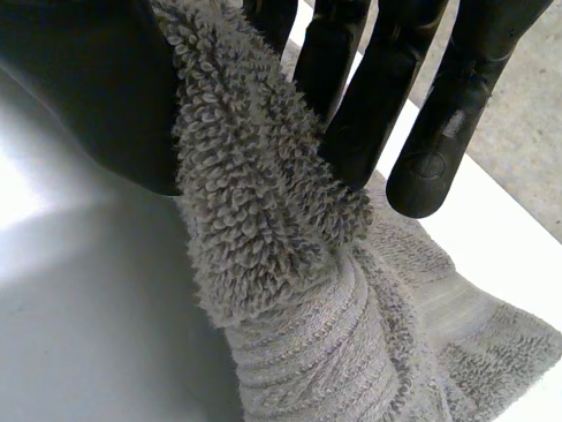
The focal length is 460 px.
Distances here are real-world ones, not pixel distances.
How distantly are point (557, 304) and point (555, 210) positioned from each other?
24.9 centimetres

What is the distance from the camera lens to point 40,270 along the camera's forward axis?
14.0 centimetres

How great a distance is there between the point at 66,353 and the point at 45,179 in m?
0.068

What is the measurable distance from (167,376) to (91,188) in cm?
7.6

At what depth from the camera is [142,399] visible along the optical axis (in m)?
0.133

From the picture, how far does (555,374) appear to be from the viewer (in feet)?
1.014

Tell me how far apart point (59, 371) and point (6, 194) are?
65mm

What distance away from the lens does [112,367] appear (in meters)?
0.134

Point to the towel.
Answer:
[258, 218]

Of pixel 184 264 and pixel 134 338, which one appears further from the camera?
pixel 184 264

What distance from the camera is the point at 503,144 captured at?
2.059 ft

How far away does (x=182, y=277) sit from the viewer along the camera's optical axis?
0.168 meters

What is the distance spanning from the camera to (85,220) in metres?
0.161

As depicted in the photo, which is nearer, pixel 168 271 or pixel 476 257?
pixel 168 271

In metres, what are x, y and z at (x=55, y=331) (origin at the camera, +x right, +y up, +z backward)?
(-0.066, -0.035, -0.131)

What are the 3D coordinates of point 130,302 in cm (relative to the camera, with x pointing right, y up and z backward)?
(-5.0, -3.0, -15.1)

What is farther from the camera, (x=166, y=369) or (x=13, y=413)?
(x=166, y=369)

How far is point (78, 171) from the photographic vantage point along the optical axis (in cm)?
17.3
